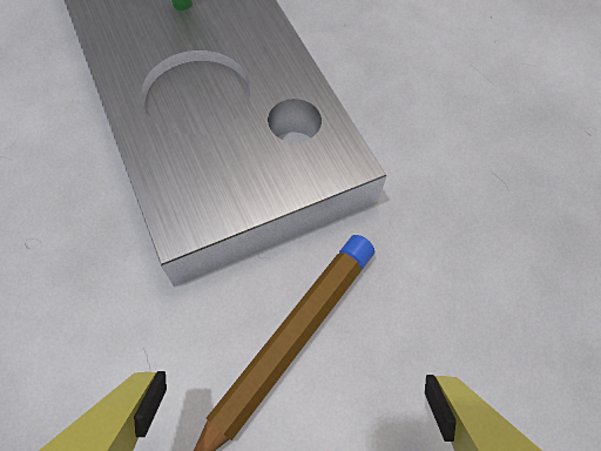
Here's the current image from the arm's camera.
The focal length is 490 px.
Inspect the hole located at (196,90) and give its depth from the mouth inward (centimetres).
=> 0.6 cm.
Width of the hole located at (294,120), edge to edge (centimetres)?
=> 2.1 cm.
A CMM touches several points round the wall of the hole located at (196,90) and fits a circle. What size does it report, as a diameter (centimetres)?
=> 4.3 cm.
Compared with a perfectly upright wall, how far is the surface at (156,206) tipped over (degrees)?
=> 90 degrees.
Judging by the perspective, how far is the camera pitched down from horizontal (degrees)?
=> 64 degrees.
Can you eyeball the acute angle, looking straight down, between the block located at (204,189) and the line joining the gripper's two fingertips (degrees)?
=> 64 degrees.
